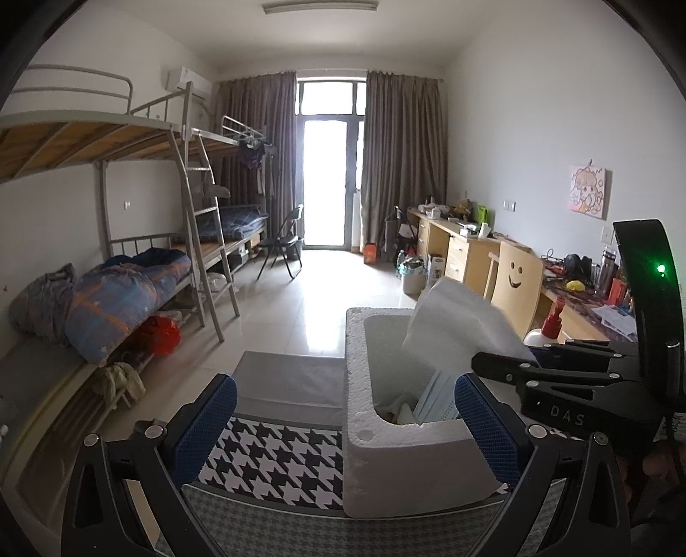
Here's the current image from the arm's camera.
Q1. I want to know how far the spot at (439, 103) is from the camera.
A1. 2.68 metres

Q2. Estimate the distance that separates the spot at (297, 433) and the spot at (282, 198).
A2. 3.34 metres

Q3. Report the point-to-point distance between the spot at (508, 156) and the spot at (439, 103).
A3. 1.76 metres

